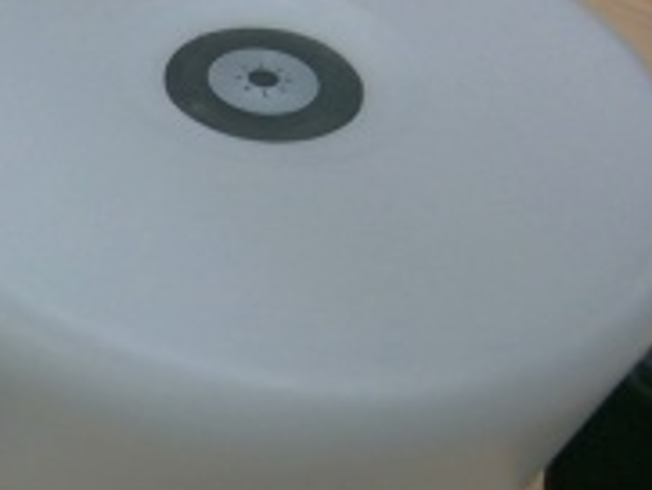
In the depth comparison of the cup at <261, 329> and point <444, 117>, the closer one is the cup at <261, 329>.
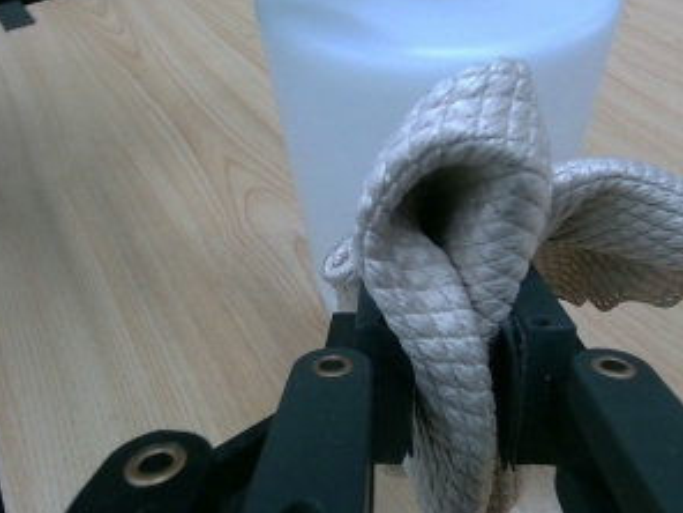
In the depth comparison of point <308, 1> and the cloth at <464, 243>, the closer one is the cloth at <464, 243>.
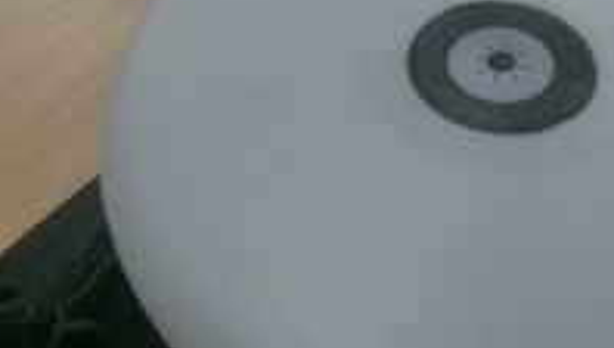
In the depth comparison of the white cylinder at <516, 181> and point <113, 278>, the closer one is the white cylinder at <516, 181>.
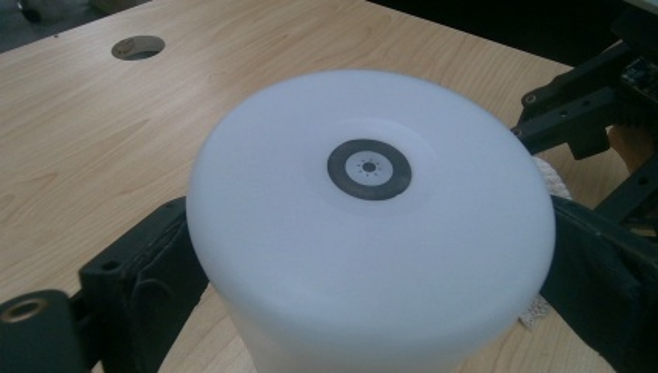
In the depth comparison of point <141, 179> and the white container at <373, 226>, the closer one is the white container at <373, 226>.
